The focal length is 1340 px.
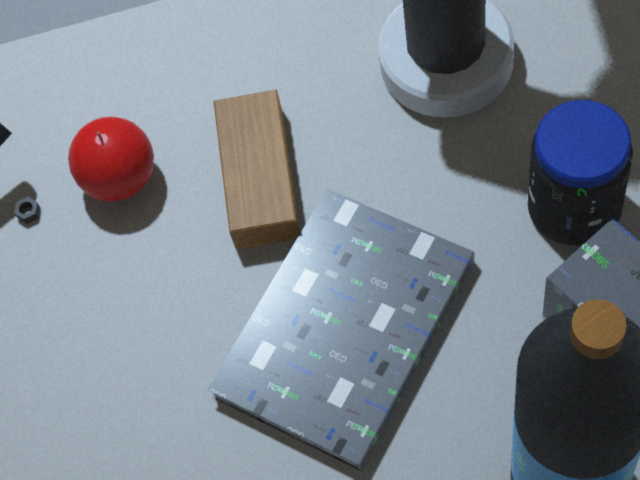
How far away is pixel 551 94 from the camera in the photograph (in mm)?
1182

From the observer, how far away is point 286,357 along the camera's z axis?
1079 millimetres

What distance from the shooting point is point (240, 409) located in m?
1.083

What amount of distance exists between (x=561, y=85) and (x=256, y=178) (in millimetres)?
284

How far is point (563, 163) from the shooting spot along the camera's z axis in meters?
1.023

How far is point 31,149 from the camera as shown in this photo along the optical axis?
1216 millimetres

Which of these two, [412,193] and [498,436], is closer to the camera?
[498,436]

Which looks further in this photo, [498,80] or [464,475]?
[498,80]

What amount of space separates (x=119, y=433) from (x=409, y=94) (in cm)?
37.8

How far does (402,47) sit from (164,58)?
0.226m

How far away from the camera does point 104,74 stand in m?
1.244

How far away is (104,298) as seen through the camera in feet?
3.745

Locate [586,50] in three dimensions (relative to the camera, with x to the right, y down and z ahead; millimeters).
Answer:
(238, -169, 1198)

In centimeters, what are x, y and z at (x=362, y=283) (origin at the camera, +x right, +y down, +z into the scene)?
(3.5, 3.6, 110.0)

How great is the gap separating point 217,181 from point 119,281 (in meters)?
0.123

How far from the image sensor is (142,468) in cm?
107.1

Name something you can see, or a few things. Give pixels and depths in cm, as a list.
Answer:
- jar (578, 171): 101.8 cm
- book (343, 328): 108.4 cm

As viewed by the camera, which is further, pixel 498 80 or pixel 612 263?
pixel 498 80
